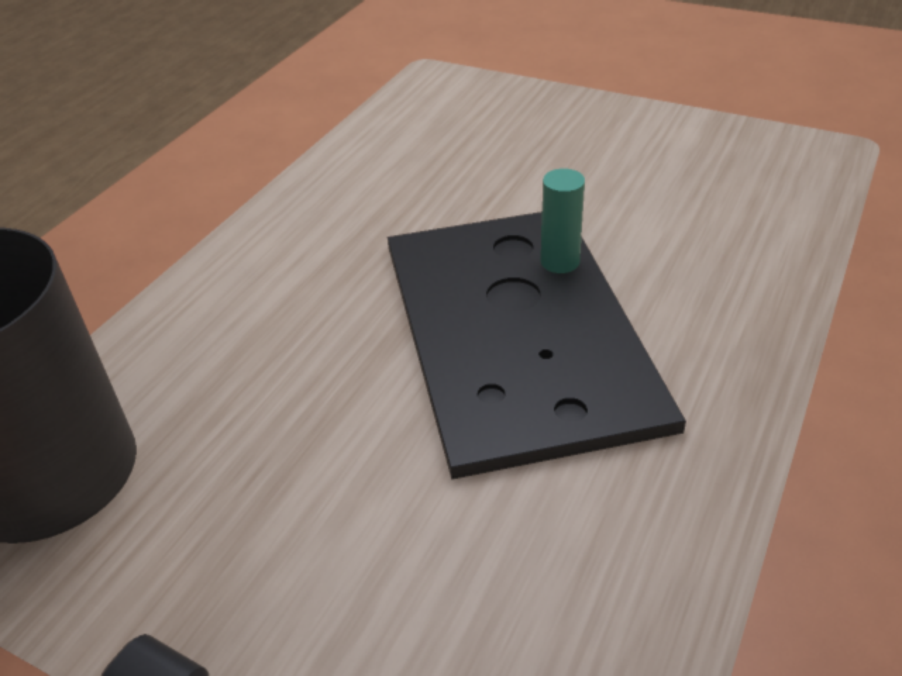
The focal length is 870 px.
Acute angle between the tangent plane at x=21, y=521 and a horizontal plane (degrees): 90°
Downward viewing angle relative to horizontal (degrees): 42°
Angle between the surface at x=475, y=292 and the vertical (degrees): 90°
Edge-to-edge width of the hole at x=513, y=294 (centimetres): 3.4 centimeters
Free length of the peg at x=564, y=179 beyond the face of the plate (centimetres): 6.2 centimeters
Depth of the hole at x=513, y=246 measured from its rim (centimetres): 0.4 centimeters
